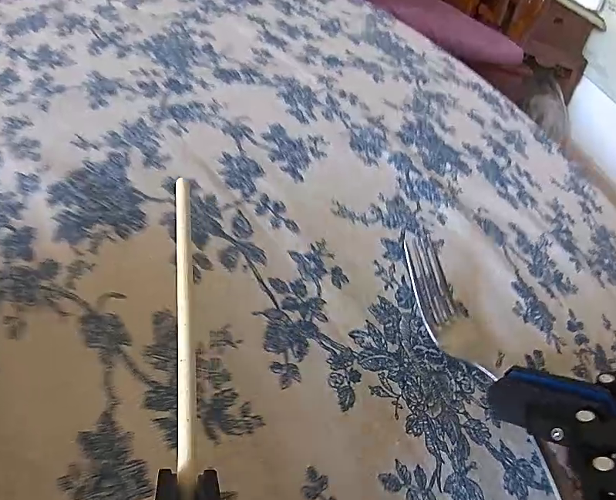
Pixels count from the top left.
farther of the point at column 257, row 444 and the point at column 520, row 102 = The point at column 520, row 102.
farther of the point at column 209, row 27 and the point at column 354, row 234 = The point at column 209, row 27.
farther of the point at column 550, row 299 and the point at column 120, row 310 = The point at column 550, row 299.
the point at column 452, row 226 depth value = 27 centimeters.
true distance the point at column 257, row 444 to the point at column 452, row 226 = 18 centimeters.
